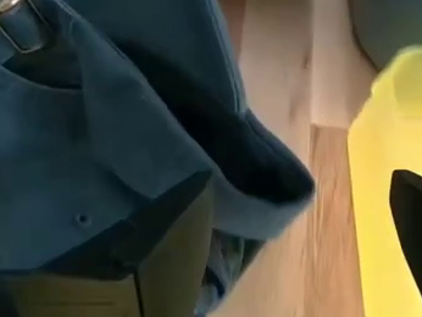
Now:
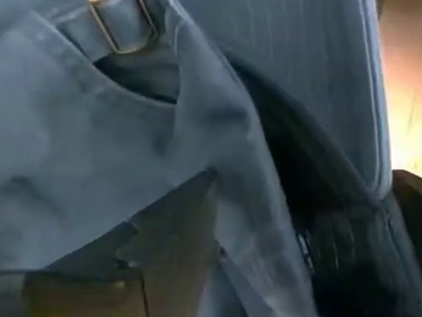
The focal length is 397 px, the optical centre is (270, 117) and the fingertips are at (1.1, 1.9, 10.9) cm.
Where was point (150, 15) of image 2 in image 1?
[45, 19]
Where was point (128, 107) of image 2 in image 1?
[41, 97]
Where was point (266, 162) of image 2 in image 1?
[162, 110]
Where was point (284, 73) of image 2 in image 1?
[155, 39]
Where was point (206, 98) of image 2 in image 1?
[105, 77]
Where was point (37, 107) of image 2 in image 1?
out of view
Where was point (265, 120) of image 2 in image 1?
[152, 81]
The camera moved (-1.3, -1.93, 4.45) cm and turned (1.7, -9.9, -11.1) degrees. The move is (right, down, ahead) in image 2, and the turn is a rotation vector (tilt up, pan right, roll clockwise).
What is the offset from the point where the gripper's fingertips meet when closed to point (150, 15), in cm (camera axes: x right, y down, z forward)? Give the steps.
Same point in image 1: (45, 19)
Lens distortion: small
Corrected for the turn = (45, 19) rotated by (-1.7, 9.9, 11.1) degrees = (149, 6)
Disparity in y = 6 - 15 = -9 px, too small to triangulate
Depth: about 12.9 cm
Right of the camera = (x - centre x) * depth / focal length = (150 - 270) * 12.9 / 397 = -3.9 cm
Down from the camera = (y - centre y) * depth / focal length = (15 - 117) * 12.9 / 397 = -3.3 cm
Offset = (right, down, depth) - fingertips = (-3.9, -3.3, 12.9) - (1.1, 1.9, 10.9) = (-5.0, -5.2, 2.0) cm
Between the fingers? no
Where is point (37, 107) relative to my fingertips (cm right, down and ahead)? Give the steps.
Same point in image 1: out of view, so can't triangulate
Depth: about 13.4 cm
Right of the camera = (x - centre x) * depth / focal length = (37 - 270) * 13.4 / 397 = -7.9 cm
Down from the camera = (y - centre y) * depth / focal length = (107 - 117) * 13.4 / 397 = -0.3 cm
Offset = (right, down, depth) - fingertips = (-7.9, -0.3, 13.4) - (1.1, 1.9, 10.9) = (-9.0, -2.2, 2.5) cm
Between the fingers? no
